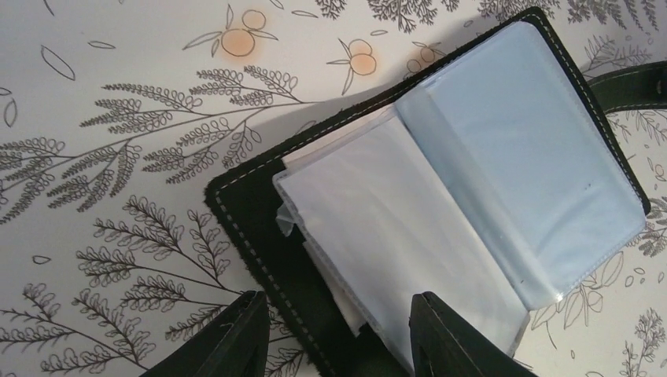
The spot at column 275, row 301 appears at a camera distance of 11.0 centimetres.
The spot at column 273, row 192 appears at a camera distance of 11.0 centimetres.
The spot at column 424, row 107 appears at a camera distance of 12.0 centimetres.
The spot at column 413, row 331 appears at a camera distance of 9.7 centimetres.
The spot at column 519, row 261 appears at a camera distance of 12.4 centimetres.
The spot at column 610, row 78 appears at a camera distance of 15.2 centimetres.
